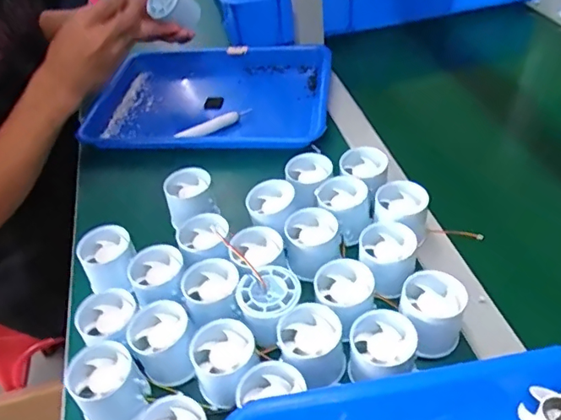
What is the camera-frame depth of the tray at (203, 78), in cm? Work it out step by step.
Edge pixels: (93, 103), (327, 103)
Physical size parallel to the image plane ≈ 34.5 cm
Apparent size = 327 − 93 = 234 px
Focal length ≈ 530 px
Distance from the camera = focal length × physical size / apparent size = 530 × 34.5 / 234 = 78.1 cm
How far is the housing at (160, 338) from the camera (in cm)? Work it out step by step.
Edge pixels: (165, 299), (165, 386)
Physical size parallel to the image plane ≈ 7.4 cm
Apparent size = 386 − 299 = 87 px
Distance from the camera = focal length × physical size / apparent size = 530 × 7.4 / 87 = 45.1 cm
